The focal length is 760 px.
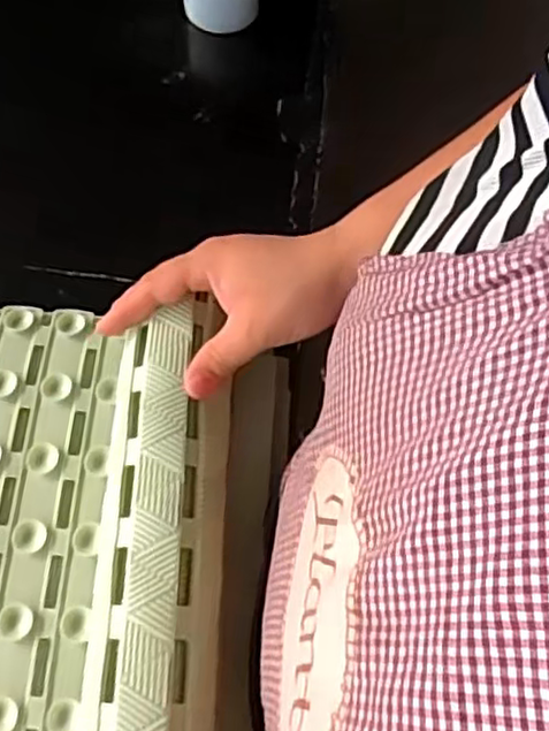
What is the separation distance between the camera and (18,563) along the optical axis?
18.01 inches

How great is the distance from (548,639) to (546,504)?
3.2cm

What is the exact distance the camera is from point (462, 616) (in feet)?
0.703

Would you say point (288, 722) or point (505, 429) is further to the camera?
point (288, 722)

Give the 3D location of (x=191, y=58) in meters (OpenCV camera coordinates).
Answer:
(-0.083, -0.307, 0.730)

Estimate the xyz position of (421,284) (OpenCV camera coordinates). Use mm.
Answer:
(53, -30, 273)

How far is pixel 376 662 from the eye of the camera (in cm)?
24.0

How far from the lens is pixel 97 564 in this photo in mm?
457

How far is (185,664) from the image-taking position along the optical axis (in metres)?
0.397

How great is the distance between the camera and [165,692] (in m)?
0.388

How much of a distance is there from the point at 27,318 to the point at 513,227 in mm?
359

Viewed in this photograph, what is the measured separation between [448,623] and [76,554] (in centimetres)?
29.6

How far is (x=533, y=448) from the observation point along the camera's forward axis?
211 millimetres

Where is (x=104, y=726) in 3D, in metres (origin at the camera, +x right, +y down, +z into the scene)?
(-0.082, 0.171, 0.383)

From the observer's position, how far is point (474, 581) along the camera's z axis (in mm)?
214

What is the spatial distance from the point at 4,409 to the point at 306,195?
0.935 ft

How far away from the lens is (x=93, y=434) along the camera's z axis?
0.488 meters

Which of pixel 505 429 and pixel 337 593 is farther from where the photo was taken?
pixel 337 593

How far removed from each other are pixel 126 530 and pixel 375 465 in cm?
19.2

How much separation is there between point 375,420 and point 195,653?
0.191 meters
